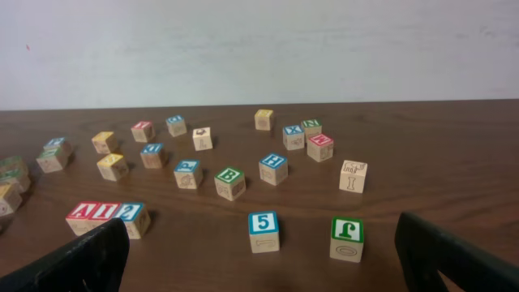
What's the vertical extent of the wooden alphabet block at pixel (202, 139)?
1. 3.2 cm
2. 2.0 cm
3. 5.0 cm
1.
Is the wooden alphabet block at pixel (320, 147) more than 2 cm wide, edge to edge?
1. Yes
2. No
1.
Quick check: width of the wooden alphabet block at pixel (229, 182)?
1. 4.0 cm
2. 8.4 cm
1.
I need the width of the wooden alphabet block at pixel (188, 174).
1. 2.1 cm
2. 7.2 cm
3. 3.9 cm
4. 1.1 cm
3.
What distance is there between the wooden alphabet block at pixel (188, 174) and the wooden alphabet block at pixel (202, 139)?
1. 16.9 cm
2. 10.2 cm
2.
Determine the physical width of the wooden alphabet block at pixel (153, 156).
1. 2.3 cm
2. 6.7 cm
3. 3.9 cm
3.
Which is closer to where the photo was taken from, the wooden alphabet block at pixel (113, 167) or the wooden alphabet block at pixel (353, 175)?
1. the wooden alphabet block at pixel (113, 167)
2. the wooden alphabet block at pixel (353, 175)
2.
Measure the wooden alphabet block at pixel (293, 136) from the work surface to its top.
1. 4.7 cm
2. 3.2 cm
2.
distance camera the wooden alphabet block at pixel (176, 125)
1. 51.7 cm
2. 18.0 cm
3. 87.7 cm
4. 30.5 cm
1.
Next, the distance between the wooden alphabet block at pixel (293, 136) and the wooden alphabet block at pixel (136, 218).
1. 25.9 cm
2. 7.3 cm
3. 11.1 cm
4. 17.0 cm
1.
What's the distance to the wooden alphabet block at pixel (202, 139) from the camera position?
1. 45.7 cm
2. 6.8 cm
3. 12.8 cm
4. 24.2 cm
1.
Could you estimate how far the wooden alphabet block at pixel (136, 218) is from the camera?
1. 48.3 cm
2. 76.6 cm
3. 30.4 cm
3.
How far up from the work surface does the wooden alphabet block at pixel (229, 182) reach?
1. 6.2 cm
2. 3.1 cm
2.
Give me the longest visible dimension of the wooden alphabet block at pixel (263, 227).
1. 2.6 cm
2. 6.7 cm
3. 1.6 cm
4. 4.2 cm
4.
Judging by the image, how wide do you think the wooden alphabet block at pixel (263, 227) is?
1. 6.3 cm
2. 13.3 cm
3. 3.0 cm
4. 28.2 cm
3.
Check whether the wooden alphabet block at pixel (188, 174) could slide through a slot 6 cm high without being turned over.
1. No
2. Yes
2.
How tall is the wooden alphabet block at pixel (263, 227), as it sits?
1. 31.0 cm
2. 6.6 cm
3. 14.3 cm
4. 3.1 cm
4.
